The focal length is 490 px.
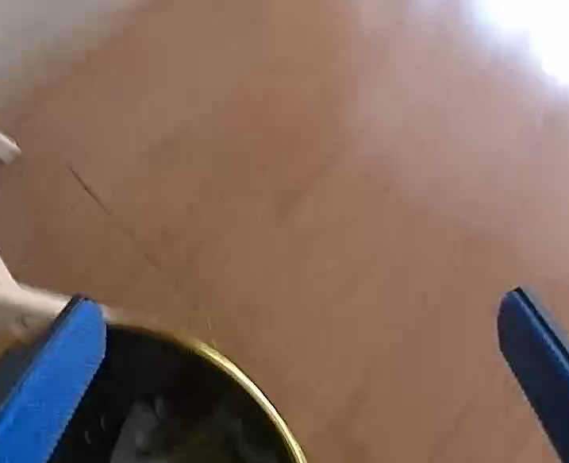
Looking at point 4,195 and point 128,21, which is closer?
point 4,195

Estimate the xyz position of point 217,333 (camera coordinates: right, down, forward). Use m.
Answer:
(-0.084, 0.128, 0.599)

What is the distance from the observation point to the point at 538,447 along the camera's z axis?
1.650 feet

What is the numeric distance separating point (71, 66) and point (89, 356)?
2.771 feet

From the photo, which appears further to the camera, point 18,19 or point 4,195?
point 4,195

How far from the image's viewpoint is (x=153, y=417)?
39.4cm

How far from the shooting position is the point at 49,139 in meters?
0.735

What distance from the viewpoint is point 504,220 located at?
63.1 cm

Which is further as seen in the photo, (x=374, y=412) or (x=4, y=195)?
(x=4, y=195)

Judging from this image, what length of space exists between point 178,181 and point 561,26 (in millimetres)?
760

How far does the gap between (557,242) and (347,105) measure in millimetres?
378

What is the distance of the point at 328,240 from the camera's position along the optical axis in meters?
0.644

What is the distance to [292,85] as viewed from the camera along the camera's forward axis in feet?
2.453

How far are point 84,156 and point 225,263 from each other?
0.971 ft

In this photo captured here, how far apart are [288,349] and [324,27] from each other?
54.5 centimetres

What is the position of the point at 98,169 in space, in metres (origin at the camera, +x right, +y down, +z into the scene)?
(-0.286, -0.089, 0.706)

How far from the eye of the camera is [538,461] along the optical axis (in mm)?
496

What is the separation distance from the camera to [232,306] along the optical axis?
2.006 feet

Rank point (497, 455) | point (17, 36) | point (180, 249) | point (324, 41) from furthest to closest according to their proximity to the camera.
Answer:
point (324, 41) → point (180, 249) → point (497, 455) → point (17, 36)

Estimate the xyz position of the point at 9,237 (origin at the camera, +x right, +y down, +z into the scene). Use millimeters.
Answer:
(-423, 21, 668)

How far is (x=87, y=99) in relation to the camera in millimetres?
762

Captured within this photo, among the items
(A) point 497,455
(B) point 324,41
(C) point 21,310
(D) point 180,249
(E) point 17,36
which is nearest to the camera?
(E) point 17,36

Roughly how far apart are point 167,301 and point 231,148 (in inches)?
9.55
